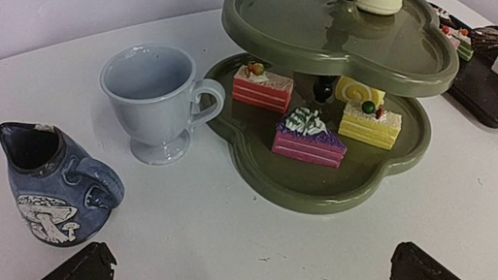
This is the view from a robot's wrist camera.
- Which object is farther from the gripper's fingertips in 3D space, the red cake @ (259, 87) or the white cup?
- The red cake
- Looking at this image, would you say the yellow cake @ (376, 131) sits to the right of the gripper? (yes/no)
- Yes
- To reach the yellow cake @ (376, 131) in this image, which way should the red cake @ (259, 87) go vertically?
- Down
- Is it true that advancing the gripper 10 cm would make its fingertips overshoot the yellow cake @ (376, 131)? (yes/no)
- No
